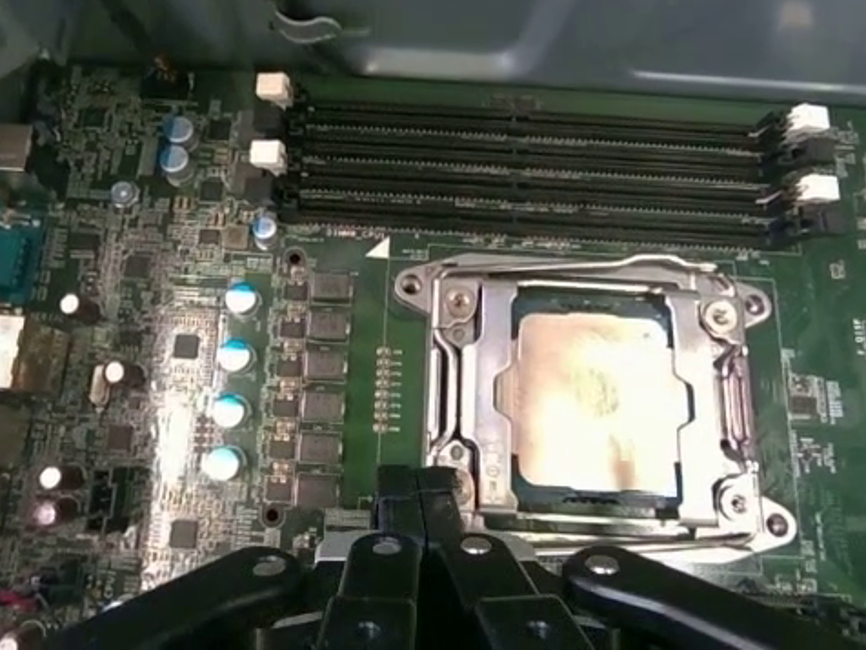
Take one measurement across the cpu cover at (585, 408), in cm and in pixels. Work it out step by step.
Real size ≈ 8.2 cm
Endpoints: (429, 407), (751, 410)
Size in the image = √((751 - 429)² + (410 - 407)²) = 322 px
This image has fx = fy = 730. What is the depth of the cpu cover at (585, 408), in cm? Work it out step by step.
Distance from the camera = focal length × real size / size in the image = 730 × 8.2 / 322 = 18.6 cm
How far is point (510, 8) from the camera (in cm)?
18.7
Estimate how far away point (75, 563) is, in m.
0.174
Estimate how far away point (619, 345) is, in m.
0.185
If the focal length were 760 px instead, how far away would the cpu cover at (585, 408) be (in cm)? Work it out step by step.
Distance from the camera = focal length × real size / size in the image = 760 × 8.2 / 322 = 19.4 cm
